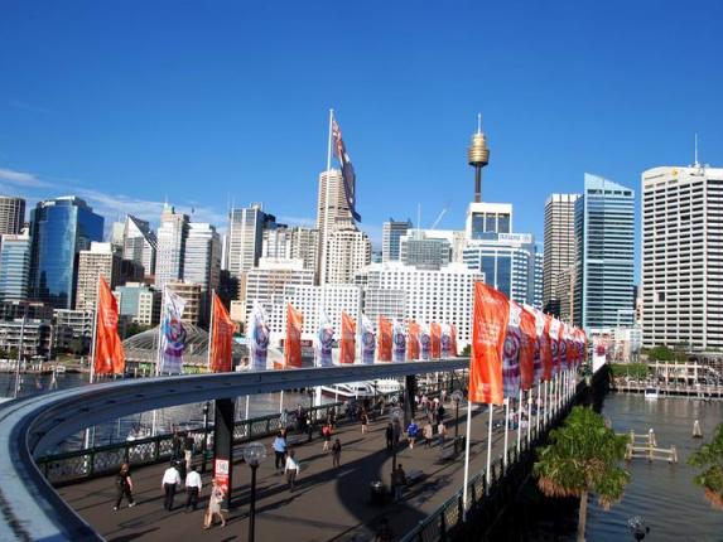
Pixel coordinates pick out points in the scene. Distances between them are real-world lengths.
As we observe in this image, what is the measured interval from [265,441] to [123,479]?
14.2 metres

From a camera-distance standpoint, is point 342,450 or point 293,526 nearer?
point 293,526

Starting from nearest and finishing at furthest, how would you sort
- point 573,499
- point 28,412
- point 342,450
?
1. point 28,412
2. point 342,450
3. point 573,499

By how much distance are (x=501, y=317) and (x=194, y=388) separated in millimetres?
10091

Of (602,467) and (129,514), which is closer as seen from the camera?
(129,514)

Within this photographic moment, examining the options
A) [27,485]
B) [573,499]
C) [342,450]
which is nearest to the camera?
[27,485]

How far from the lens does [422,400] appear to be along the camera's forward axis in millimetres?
66368

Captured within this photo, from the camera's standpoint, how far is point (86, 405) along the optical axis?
1991cm

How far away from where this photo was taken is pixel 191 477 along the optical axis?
2211 cm

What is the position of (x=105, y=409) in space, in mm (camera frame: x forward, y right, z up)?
(20552, -6902, -3728)

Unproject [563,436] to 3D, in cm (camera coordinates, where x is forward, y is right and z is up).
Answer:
(2974, 788, -648)

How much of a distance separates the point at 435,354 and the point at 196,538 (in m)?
49.8

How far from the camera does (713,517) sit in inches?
1679

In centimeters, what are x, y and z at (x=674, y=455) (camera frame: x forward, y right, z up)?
(6119, 2513, -1486)

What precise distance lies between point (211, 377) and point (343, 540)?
8.40 metres

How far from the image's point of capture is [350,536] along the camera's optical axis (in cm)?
2008

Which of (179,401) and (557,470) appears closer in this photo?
(179,401)

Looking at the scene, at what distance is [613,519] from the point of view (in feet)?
137

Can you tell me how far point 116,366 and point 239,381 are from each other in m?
7.80

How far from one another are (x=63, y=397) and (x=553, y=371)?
34.9 m

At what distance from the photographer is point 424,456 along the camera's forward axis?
1381 inches

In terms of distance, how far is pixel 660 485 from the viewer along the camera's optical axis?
5179 centimetres

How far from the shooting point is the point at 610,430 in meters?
30.2
